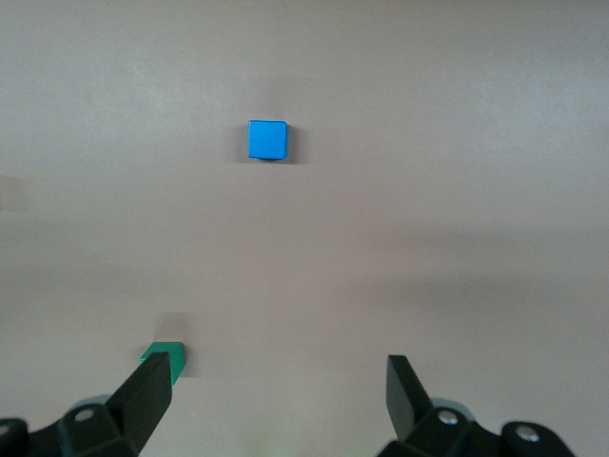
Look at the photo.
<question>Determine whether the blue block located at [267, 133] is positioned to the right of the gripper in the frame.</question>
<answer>nope</answer>
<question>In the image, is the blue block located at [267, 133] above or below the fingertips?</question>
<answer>above</answer>
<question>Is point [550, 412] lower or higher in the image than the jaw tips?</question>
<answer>lower</answer>
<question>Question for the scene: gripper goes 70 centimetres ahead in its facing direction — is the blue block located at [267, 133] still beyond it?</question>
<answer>nope</answer>
